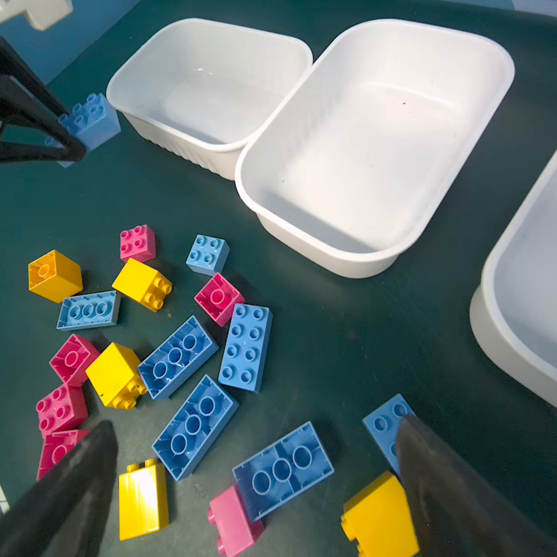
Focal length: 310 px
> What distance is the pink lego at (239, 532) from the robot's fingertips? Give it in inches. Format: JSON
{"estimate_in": 6.0}
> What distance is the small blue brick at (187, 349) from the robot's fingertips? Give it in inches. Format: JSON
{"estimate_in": 7.1}
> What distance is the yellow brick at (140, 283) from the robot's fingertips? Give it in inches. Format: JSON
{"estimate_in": 9.1}
